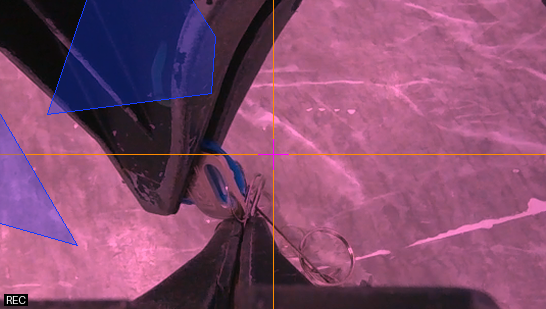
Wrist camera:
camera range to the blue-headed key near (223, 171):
4.7 in
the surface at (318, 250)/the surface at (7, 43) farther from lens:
the surface at (318, 250)
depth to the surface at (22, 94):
13.9 in
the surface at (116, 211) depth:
12.3 in
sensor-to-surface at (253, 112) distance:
12.9 in
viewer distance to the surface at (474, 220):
11.3 in
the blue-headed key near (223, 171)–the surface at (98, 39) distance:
1.8 in
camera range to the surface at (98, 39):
4.0 in
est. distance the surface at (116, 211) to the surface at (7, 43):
8.9 in
